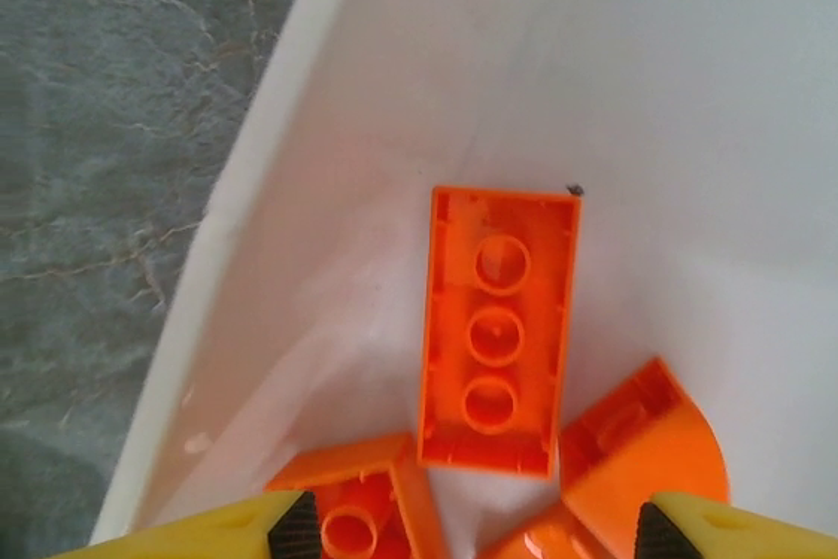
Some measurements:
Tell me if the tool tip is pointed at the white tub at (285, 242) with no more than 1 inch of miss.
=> No.
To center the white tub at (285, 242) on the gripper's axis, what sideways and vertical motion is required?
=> 4.7 centimetres to the left, 2.3 centimetres up.
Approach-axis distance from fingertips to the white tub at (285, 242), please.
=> 6.5 centimetres.
